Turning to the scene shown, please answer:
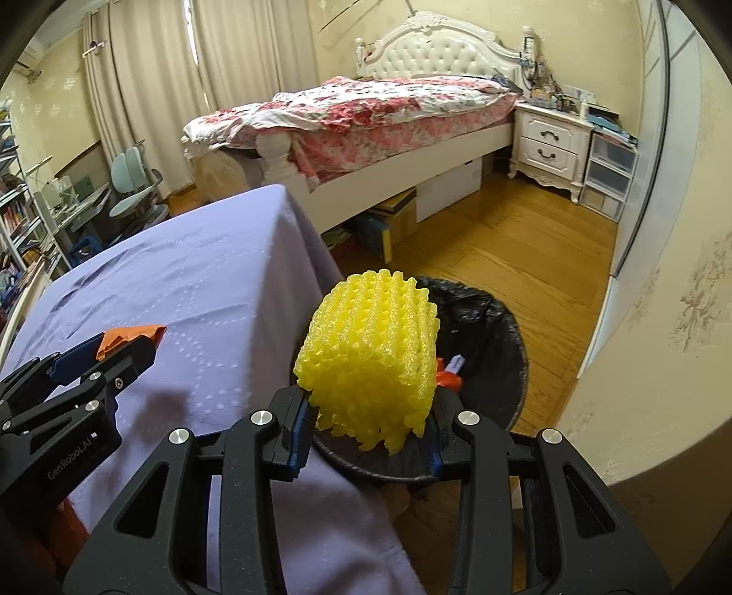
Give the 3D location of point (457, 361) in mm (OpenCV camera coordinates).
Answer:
(120, 87, 356)

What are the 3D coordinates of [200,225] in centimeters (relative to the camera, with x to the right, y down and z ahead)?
(-22.7, -9.5, 32.7)

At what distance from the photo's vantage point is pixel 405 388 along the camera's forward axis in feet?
0.255

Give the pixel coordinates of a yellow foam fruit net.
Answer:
[371, 353]

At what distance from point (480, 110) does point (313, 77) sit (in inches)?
97.79

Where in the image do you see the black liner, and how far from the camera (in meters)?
(494, 321), 0.323 meters

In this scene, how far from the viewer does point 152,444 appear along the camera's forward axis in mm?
123

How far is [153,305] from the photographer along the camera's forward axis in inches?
8.79

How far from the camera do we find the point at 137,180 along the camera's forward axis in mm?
1677

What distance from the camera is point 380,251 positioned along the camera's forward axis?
3.688 feet

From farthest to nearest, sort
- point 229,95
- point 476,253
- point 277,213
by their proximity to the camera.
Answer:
point 229,95
point 476,253
point 277,213

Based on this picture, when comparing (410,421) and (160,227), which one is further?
(160,227)

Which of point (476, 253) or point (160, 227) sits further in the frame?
point (476, 253)

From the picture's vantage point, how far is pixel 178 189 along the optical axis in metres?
2.296

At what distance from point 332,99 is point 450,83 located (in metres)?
0.922

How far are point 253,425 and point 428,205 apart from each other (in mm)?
1348

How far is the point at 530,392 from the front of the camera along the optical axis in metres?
0.682

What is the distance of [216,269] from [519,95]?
205.7 cm

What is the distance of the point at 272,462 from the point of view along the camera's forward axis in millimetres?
62
